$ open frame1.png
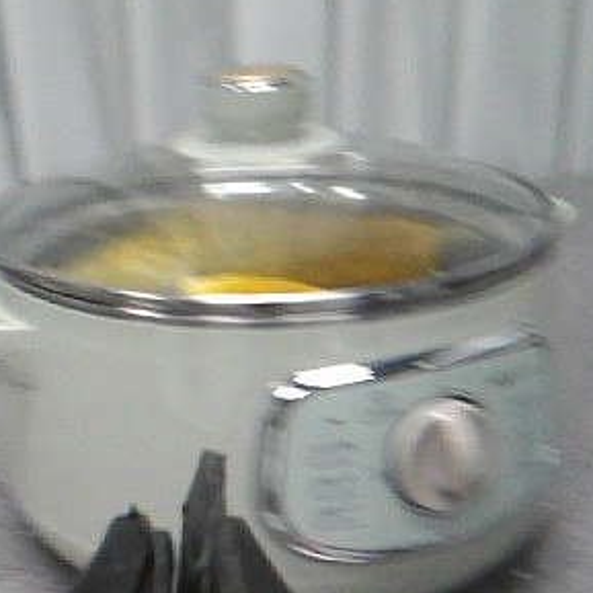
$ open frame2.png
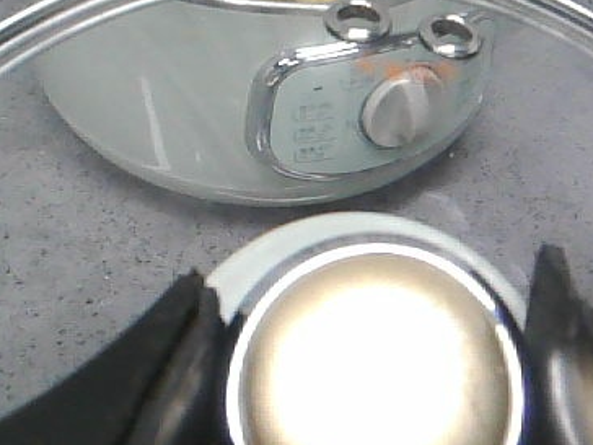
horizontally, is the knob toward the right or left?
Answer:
Right
